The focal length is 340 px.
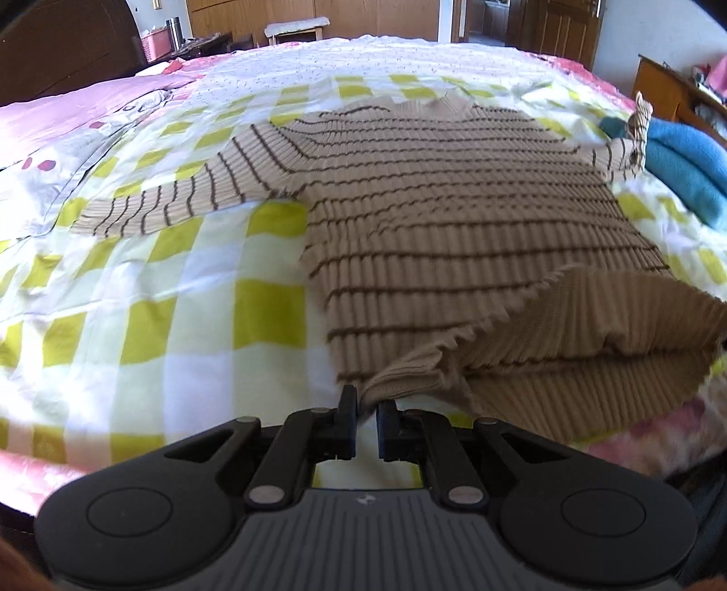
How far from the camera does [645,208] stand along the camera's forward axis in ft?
1.059

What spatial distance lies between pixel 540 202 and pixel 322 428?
0.301 meters

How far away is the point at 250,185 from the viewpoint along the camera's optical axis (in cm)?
31.8

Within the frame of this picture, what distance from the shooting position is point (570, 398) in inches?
7.05

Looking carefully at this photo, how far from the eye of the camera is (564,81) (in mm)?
658

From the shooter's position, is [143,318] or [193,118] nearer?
[143,318]

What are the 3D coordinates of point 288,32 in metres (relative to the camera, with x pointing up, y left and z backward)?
(1.635, 0.437, -1.403)

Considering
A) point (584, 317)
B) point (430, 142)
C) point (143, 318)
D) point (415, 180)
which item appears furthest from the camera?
point (430, 142)

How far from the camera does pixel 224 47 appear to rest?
3.573ft

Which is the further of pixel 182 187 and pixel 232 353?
pixel 182 187

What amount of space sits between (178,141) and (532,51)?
131.26 inches

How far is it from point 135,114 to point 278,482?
856 millimetres

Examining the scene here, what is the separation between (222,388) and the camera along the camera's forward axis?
20.8 centimetres

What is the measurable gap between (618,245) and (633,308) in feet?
0.290

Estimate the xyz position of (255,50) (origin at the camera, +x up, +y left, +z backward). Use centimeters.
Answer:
(102.9, 42.3, -95.8)

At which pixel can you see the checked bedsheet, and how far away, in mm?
(181, 296), 248 mm

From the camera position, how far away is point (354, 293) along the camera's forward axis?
0.224 m

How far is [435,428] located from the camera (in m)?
0.094

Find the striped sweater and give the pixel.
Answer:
(454, 204)
